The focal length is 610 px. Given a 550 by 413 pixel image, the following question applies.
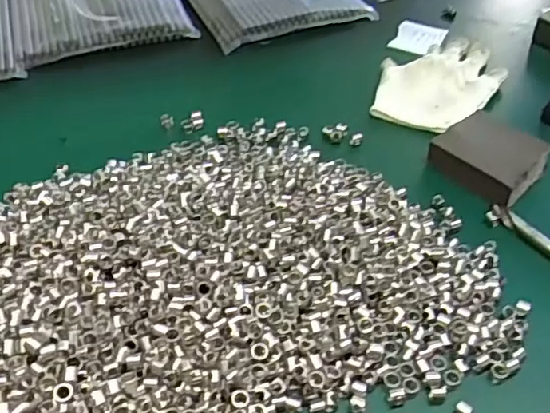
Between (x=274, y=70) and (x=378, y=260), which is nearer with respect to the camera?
(x=378, y=260)

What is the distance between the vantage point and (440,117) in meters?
0.56

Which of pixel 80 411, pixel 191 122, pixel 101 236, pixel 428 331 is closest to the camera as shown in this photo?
pixel 80 411

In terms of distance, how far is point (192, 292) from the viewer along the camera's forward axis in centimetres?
40.3

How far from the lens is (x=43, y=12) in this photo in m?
0.70

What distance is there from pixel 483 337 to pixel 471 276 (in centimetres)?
5.0

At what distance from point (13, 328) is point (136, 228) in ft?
0.34

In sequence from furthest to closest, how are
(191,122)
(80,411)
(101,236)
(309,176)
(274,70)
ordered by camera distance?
1. (274,70)
2. (191,122)
3. (309,176)
4. (101,236)
5. (80,411)

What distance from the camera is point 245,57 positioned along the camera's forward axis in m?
0.66

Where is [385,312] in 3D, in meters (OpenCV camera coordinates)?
(0.074, 0.071, 0.398)

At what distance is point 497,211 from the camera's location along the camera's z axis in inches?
18.44

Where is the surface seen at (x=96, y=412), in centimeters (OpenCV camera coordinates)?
(-10.1, 11.7, 34.8)

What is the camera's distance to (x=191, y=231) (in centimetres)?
43.8

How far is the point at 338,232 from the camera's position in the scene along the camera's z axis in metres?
0.44

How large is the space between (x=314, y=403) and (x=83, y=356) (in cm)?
13.9

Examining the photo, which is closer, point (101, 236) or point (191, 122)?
point (101, 236)

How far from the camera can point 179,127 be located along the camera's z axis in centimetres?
57.3

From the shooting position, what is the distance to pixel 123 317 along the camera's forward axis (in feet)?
1.29

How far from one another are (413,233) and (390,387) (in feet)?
0.42

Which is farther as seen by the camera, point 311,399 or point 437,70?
point 437,70

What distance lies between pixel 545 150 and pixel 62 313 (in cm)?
39.5

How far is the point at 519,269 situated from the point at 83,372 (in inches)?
12.25

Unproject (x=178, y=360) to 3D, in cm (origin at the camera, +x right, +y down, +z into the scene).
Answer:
(-5.9, 9.5, 37.6)
